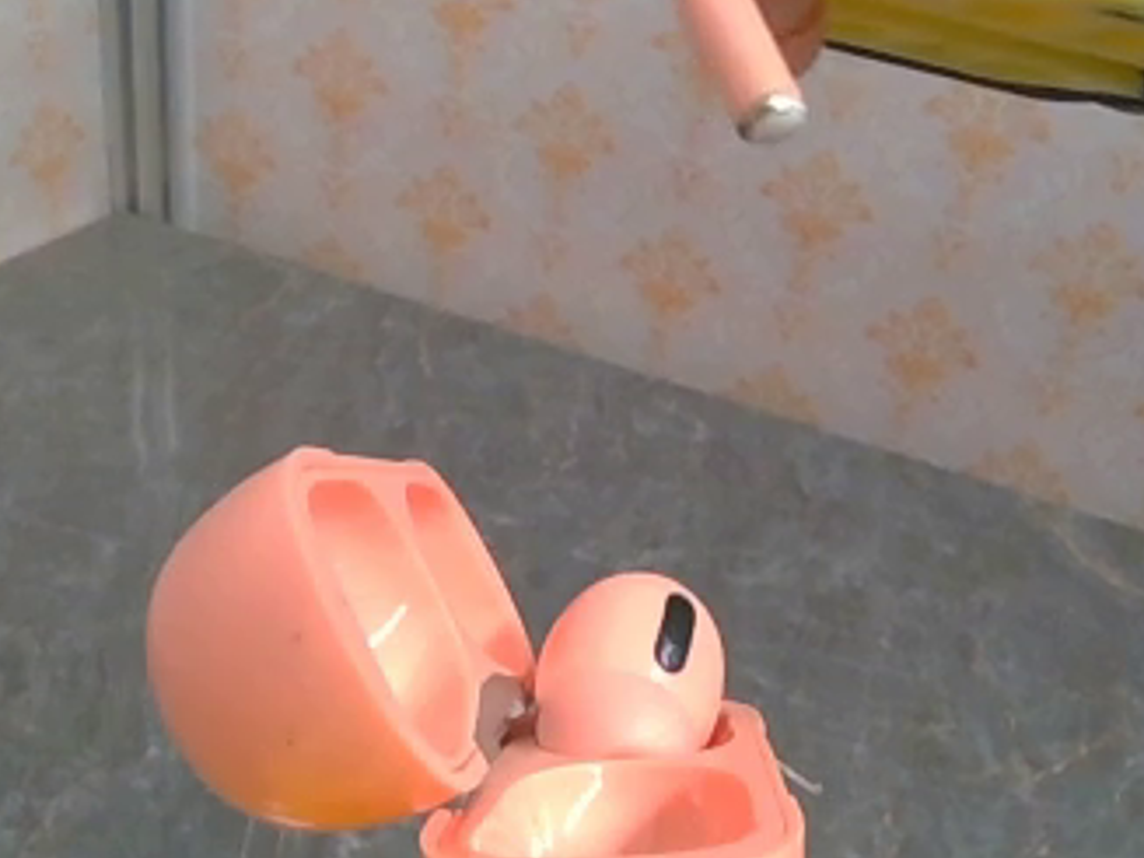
Query: In the real world, how wide is the rounded lid at pixel (337, 639)?
[A] 8.4 centimetres
[B] 4.0 centimetres
[C] 0.9 centimetres
[D] 1.9 centimetres
Result: [D]
